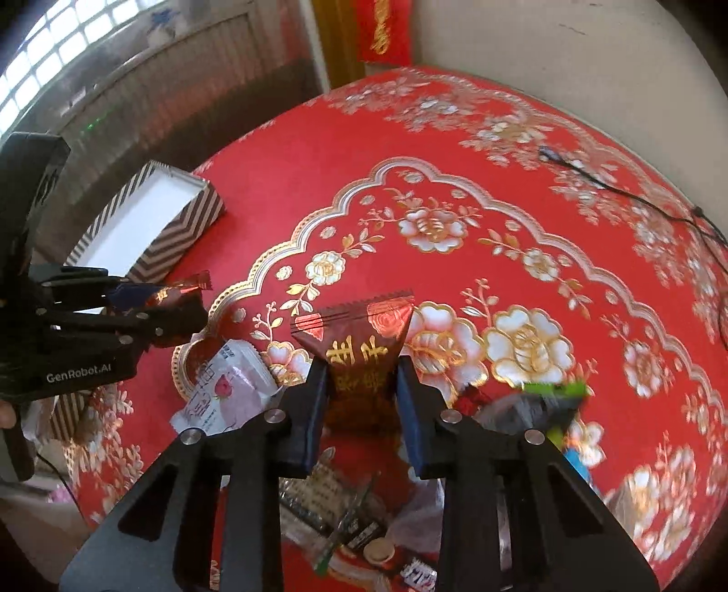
Depth of the surface at (480, 243) from the viewer? Round it. Tell me briefly.

Seen from the camera, the surface at (480, 243) lies at a depth of 18 cm.

Give an estimate of the distance between the surface at (480, 243) and the surface at (331, 449). Round it. Tell me briefly.

The Euclidean distance from the surface at (480, 243) to the surface at (331, 449) measures 16 cm.

please estimate depth for the surface at (427, 248)
Round it. Tell me briefly.

The surface at (427, 248) appears at a camera distance of 19 cm.

Is it the case that the surface at (561, 327) is closer to the camera than the surface at (366, 245)?

Yes.

